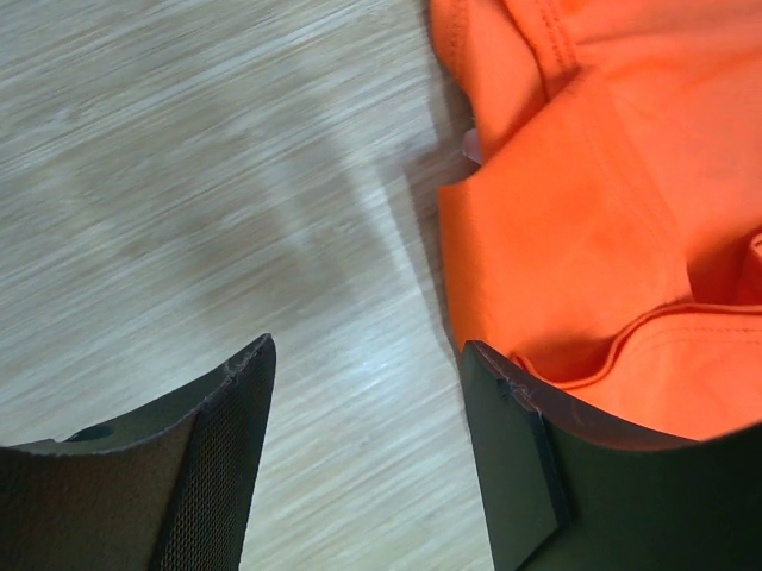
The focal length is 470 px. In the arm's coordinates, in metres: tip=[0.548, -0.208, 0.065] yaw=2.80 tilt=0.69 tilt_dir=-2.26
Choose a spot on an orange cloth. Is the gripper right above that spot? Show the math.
Orange cloth: at (601, 238)
Where the gripper would land: (342, 308)
Offset right in the picture ≈ 0.101 m
Offset up in the picture ≈ 0.029 m
Picture right, in the arm's axes = (cos(yaw), sin(yaw)) = (cos(2.80), sin(2.80)) = (-0.942, 0.335)
Picture up, in the arm's axes = (-sin(yaw), cos(yaw)) = (-0.335, -0.942)
Move = offset right * picture right + offset up * picture up = 0.101 * (-0.942, 0.335) + 0.029 * (-0.335, -0.942) = (-0.105, 0.007) m
Target = tip + move = (0.548, -0.208) + (-0.105, 0.007) = (0.443, -0.201) m
Distance to move = sqrt((-0.105)^2 + 0.007^2) = 0.105 m
Lined up (within 0.02 m)? 0.105 >= 0.02, so no
